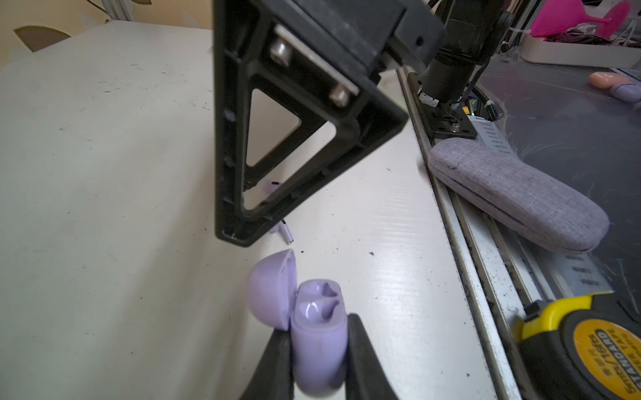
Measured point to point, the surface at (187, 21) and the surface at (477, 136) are 75.9 cm apart.
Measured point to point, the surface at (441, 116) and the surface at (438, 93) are 3.8 cm apart.
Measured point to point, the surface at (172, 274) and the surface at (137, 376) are 6.4 cm apart.
